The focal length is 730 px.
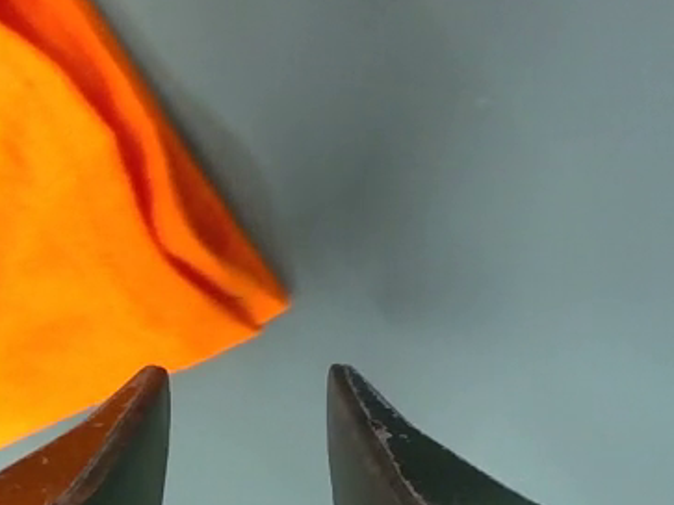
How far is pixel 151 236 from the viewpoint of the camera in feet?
0.523

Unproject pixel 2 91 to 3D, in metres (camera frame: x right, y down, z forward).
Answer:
(-0.073, -0.035, 0.153)

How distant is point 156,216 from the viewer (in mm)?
156

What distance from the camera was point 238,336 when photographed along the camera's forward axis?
0.168 m

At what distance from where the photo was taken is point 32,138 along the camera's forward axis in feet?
0.513

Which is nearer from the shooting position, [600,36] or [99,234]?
[600,36]

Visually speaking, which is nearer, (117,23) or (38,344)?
(117,23)

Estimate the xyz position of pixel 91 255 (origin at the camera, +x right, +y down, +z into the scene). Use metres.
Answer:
(-0.057, 0.001, 0.165)

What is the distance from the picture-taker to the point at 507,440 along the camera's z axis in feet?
0.558

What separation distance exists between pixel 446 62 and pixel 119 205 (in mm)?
75

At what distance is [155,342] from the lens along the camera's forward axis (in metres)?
0.173

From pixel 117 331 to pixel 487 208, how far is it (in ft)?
0.299

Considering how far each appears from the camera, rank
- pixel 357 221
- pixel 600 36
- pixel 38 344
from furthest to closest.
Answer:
1. pixel 38 344
2. pixel 357 221
3. pixel 600 36

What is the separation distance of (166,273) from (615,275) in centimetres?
9.5

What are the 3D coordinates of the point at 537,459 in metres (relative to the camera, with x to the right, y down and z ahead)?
(0.046, 0.048, 0.171)

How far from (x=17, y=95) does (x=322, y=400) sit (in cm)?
9.8

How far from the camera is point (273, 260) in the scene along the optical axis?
16.3 cm

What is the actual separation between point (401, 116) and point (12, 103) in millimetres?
84

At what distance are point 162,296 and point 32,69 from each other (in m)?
0.057

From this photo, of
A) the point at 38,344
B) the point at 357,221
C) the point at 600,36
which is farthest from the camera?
the point at 38,344

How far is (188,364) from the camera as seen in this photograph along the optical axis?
0.573ft

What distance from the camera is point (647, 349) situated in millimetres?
155

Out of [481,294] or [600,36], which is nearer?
[600,36]
